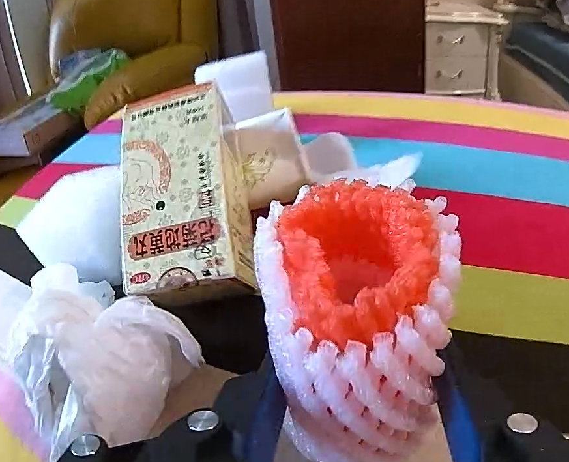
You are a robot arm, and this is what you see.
estimated 3D distance, point 164,197 to point 181,104: 4.7 centimeters
camera range to the yellow carton: 16.4 centimeters
point 57,418 depth (from camera): 11.6 centimeters
